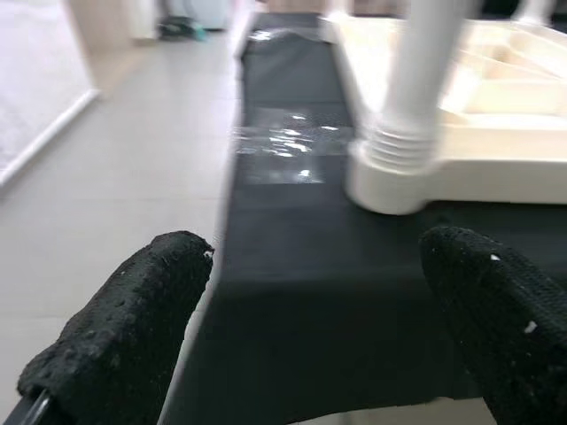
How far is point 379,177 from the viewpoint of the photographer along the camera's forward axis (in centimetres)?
24.5

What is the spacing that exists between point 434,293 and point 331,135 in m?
0.277

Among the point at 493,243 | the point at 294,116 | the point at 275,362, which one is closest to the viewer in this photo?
the point at 493,243

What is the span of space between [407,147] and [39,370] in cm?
21.9

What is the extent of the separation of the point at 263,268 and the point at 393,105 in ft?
0.416

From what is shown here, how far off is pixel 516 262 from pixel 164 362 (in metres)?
0.072

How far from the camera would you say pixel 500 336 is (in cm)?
6.8

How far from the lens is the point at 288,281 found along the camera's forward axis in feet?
0.702

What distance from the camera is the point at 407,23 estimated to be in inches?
7.77

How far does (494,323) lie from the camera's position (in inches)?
2.73

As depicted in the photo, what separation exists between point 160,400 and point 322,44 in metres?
0.636

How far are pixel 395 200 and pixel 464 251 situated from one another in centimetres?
17.6

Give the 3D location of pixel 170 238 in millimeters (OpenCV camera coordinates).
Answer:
(-29, 5, 88)

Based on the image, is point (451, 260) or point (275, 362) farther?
point (275, 362)

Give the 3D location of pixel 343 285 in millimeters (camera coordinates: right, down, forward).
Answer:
(32, 40, 215)

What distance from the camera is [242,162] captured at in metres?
0.318

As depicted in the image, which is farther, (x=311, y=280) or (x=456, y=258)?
(x=311, y=280)

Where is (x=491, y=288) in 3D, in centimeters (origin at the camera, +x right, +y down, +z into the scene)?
(3.9, 1.4, 7.1)

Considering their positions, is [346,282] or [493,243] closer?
[493,243]

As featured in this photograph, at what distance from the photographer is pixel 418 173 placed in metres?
0.241

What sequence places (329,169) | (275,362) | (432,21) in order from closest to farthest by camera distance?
(432,21), (275,362), (329,169)

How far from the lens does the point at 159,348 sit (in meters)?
0.070

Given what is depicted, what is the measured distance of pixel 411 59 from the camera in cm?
20.4
